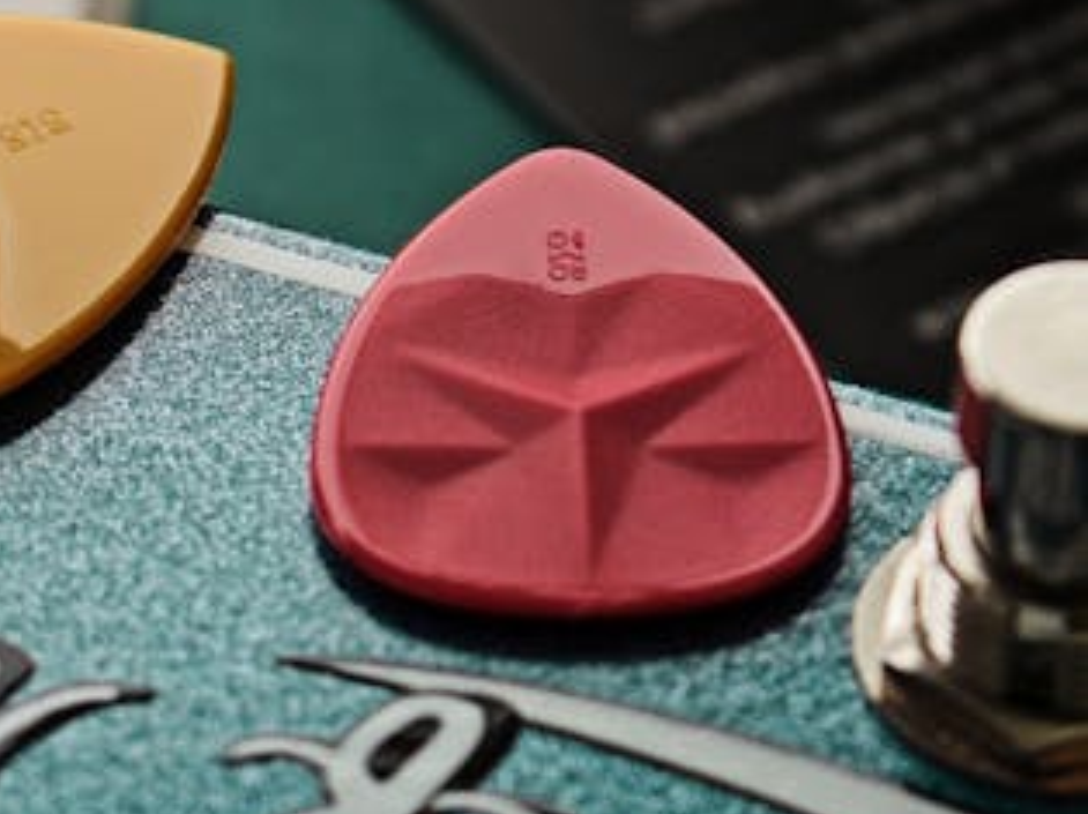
Input: Would the red guitar pick at [576, 407] make it through a 1 centimetre-wide passage? Yes or no?
Output: No.
